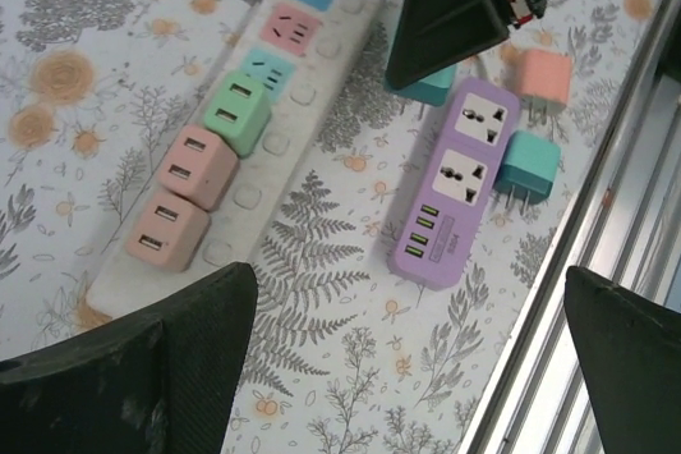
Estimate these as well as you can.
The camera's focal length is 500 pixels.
The answer for where the white power strip @ <129, 284> is vertically in the image relative to the teal adapter @ <529, 166> is down.
For the teal adapter @ <529, 166> to get to the white power strip @ <129, 284>, it must be dragged across the image to the left.
The sideways direction that takes the gripper away from the purple socket block @ <429, 256> is left.
The way the white power strip @ <129, 284> must go, vertically in the frame, to land at the duller pink cube @ <197, 172> is up.
